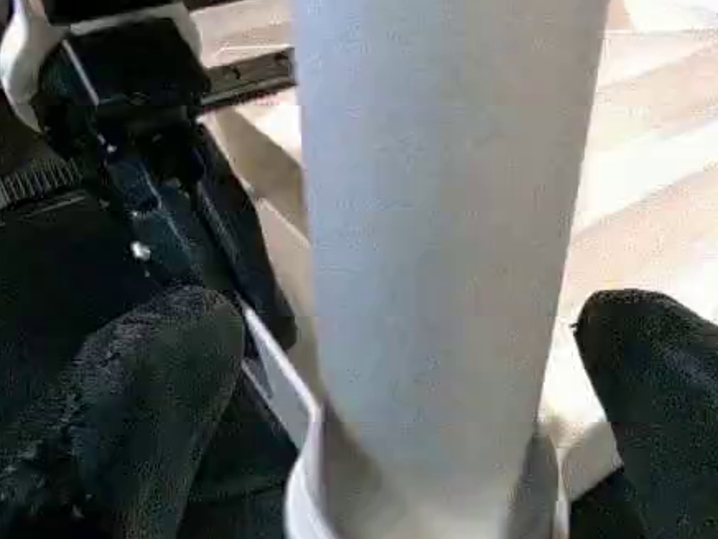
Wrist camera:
1. Compute the depth of the point at (134, 86) in camera coordinates.
(A) 38.8 cm (B) 18.8 cm
B
2. How far is the point at (216, 208) from me, looking through this camera?
(A) 19.3 cm (B) 9.6 cm
A
3. Report the point-to-point distance between the point at (185, 129) and the point at (216, 208).
(A) 2.9 cm (B) 1.5 cm
A
4. How far is the point at (104, 78) from me, looking through this camera?
(A) 18.6 cm (B) 8.9 cm
A
5. How far is the point at (147, 244) located from the point at (134, 86)?
(A) 9.5 cm (B) 4.6 cm
B
6. In this picture, how far from the camera is the point at (185, 129)?
(A) 12.3 cm (B) 20.2 cm
B
7. Would you say the point at (147, 244) sits under 50 cm away from the camera?
(A) No (B) Yes
B
